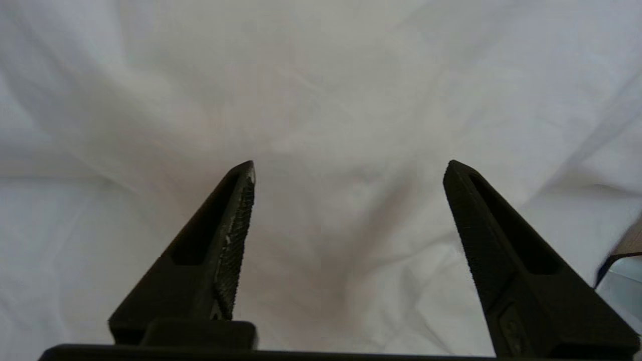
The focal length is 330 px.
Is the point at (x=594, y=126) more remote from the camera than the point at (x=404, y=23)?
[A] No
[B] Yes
[B]
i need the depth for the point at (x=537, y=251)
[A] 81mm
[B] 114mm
[A]
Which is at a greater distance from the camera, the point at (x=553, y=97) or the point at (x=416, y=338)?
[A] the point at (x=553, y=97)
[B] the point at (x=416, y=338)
[B]
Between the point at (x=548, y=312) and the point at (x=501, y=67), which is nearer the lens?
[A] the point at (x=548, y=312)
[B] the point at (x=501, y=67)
[A]
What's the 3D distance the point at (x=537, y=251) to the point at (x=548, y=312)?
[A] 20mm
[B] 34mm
[A]
